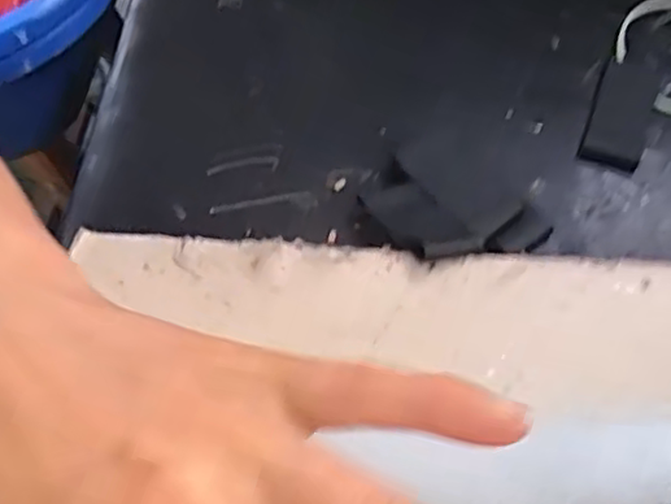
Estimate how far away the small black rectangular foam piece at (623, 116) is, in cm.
35.9
